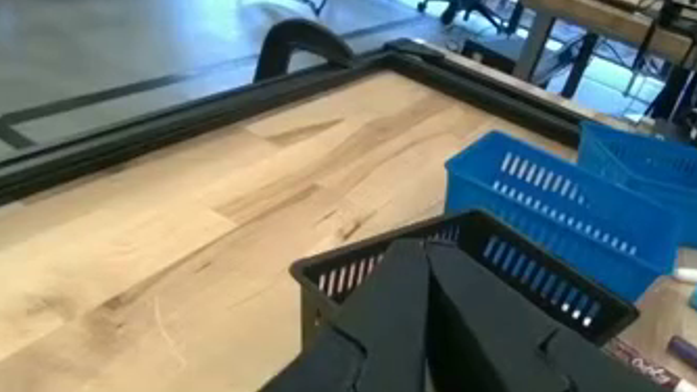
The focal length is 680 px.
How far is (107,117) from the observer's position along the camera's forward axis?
2414mm

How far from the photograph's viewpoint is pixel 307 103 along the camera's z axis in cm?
63.8

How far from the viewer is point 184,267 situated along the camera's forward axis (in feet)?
1.230

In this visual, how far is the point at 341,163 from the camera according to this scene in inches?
21.37

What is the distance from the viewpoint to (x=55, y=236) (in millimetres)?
368

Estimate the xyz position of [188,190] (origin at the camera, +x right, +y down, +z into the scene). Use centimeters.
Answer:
(-10.4, -0.4, 44.6)

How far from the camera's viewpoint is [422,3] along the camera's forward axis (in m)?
4.288

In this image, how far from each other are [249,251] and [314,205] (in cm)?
8.1

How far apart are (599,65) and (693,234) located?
301.5 centimetres

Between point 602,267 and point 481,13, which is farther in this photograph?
point 481,13

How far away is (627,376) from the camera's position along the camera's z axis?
64mm

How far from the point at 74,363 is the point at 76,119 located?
222.5cm

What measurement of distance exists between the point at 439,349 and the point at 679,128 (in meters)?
0.730

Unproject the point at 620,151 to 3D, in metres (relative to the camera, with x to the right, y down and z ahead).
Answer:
(0.258, -0.043, 0.631)

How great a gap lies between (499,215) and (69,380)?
266mm

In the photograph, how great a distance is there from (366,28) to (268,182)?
350.0 centimetres

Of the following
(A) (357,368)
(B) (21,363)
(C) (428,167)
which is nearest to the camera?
(A) (357,368)

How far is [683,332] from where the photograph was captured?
0.453m

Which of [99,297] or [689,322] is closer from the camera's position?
[99,297]

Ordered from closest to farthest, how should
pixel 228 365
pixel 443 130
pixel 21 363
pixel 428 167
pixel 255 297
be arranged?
pixel 21 363 < pixel 228 365 < pixel 255 297 < pixel 428 167 < pixel 443 130

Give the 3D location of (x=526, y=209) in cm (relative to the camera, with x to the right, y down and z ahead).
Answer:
(11.2, 0.8, 42.3)

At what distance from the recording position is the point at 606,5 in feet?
6.097

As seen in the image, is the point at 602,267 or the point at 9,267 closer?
the point at 9,267
